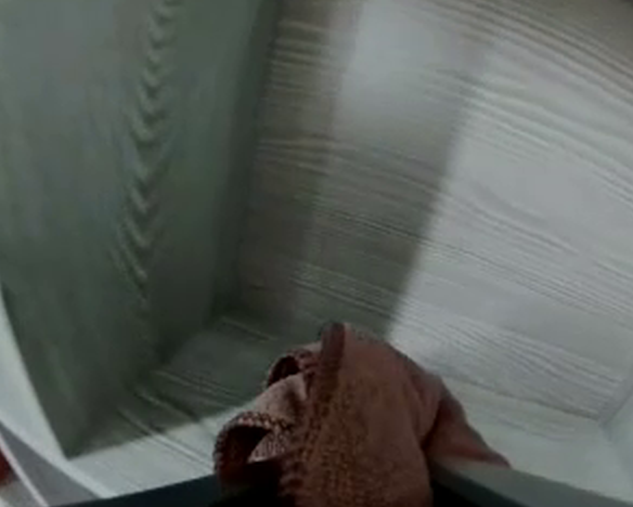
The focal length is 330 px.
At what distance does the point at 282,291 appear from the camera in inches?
7.60

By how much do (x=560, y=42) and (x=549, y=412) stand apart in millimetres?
206

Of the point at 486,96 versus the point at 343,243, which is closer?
the point at 486,96

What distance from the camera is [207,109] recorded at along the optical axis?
0.446ft

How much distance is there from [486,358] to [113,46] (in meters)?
0.22

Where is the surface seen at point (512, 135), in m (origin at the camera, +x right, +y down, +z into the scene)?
(0.089, -0.058, 0.135)

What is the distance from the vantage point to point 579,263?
5.42 inches

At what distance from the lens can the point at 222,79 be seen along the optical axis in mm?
138

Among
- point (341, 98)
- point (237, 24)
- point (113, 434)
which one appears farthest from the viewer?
point (341, 98)

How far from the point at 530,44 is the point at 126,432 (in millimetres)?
236

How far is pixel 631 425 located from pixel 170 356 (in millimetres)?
264

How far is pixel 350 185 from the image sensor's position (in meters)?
0.17

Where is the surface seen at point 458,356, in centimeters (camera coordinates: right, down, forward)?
(8.2, 5.9, 17.2)

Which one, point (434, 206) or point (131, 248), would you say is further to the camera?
point (434, 206)

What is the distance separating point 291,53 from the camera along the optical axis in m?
0.15

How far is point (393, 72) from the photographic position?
14.4 centimetres

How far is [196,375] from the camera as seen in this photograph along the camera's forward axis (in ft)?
0.47
